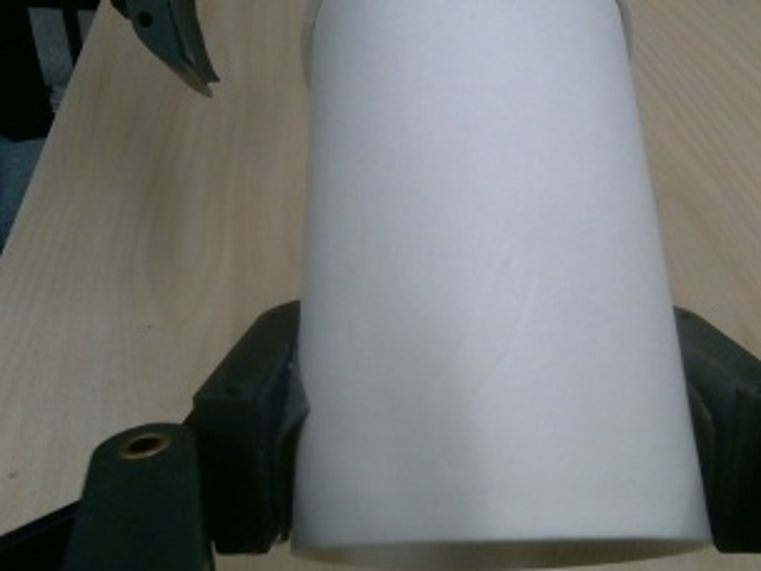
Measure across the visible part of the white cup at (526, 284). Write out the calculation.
Real size ≈ 5.1 cm
Edges: (306, 284), (667, 284)
Apparent size = 667 - 306 = 361 px
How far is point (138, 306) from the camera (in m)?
0.180
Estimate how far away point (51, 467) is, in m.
0.146
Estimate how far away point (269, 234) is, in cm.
20.4
